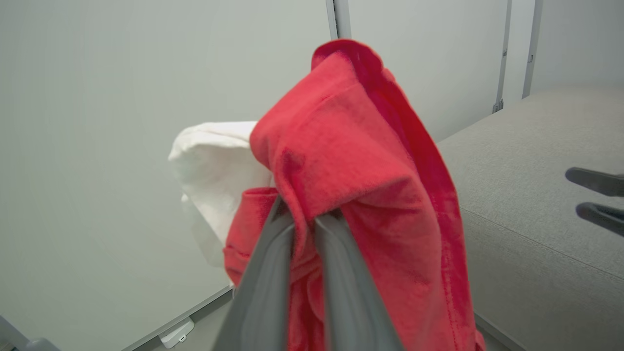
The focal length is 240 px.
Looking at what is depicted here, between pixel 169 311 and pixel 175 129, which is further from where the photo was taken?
pixel 169 311

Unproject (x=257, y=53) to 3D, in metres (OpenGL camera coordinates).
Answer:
(-0.135, 0.293, -0.606)

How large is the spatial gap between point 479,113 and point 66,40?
165.8 cm

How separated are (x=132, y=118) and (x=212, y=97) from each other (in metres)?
0.176

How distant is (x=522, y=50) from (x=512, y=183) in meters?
1.108

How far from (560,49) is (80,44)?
5.491 ft

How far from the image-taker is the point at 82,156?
1.562 feet

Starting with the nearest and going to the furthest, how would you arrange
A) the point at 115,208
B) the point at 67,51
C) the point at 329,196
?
the point at 329,196 → the point at 67,51 → the point at 115,208

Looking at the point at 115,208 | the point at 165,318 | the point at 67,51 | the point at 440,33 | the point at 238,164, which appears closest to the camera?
the point at 238,164

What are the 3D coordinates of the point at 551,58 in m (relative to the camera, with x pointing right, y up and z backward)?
(1.110, 0.505, -1.037)

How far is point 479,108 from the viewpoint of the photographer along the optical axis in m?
1.297

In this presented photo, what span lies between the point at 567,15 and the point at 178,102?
5.014 feet

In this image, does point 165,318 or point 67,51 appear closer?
point 67,51

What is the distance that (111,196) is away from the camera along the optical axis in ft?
1.722

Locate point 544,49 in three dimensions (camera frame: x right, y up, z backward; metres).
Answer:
(1.089, 0.550, -1.047)

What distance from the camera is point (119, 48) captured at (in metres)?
0.458

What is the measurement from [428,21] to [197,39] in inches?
32.67

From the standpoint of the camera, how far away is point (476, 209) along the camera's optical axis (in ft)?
1.507

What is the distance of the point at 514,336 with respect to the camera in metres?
0.419

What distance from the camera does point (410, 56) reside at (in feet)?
2.933

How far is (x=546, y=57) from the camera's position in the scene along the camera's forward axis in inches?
41.45

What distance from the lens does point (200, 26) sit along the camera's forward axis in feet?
1.712

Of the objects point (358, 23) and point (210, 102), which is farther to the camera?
point (358, 23)
